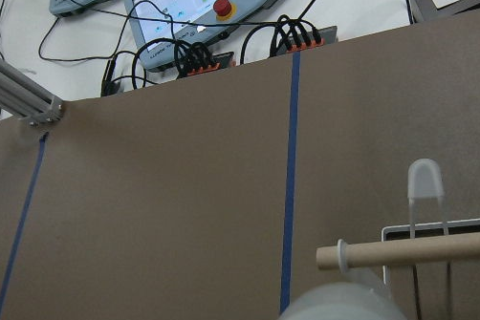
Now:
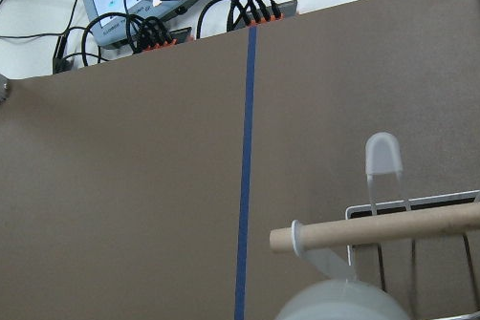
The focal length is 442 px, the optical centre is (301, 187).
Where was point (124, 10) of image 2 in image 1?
[171, 36]
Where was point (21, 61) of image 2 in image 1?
[70, 83]
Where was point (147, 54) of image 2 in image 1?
[193, 78]
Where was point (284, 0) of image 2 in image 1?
[324, 26]
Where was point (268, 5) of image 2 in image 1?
[309, 31]
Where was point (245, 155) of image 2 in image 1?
[288, 175]
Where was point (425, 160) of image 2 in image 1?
[469, 184]
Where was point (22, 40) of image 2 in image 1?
[72, 63]
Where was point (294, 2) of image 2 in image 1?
[334, 28]
